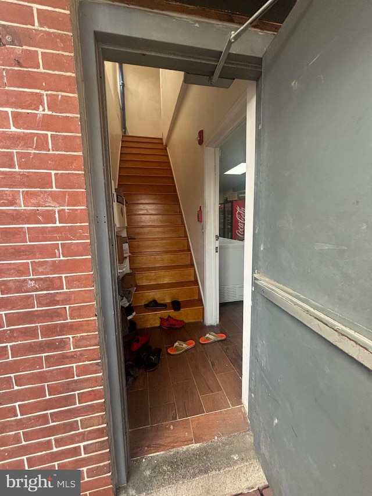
Prompt: Tell me if the orange flip flop at pixel (181, 347) is wider than 0.067 m.
Response: yes

